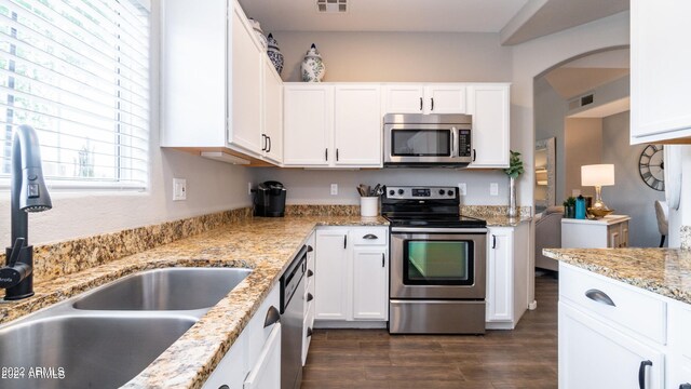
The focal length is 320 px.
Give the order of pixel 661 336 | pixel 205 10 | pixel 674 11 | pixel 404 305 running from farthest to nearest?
pixel 404 305 → pixel 205 10 → pixel 674 11 → pixel 661 336

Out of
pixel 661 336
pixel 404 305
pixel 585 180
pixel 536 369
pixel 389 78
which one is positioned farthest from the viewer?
pixel 585 180

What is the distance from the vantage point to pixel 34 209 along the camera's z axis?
2.24 ft

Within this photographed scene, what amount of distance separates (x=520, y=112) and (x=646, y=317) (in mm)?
2477

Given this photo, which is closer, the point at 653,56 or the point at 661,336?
the point at 661,336

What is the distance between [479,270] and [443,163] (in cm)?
92

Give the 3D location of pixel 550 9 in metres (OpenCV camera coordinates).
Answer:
(1.59, -1.44, 2.45)

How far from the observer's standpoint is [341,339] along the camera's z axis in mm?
2381

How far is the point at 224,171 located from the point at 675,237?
2799mm

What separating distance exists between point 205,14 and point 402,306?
2258mm

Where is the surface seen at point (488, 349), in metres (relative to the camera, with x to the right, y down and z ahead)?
(1.02, 1.11, 2.25)

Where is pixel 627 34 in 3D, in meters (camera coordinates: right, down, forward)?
(2.39, -1.35, 2.67)

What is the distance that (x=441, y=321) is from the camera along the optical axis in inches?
96.0

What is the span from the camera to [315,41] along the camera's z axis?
3.06m

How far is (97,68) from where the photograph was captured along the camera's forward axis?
45.3 inches

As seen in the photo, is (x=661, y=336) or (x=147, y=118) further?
(x=147, y=118)

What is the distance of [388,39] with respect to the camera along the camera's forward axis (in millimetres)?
3057

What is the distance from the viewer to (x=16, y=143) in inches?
27.0

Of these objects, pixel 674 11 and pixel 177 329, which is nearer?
pixel 177 329

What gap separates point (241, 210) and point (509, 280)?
223cm

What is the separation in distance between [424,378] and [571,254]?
44.8 inches

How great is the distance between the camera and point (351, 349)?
88.0 inches

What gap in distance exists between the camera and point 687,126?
1.11 metres
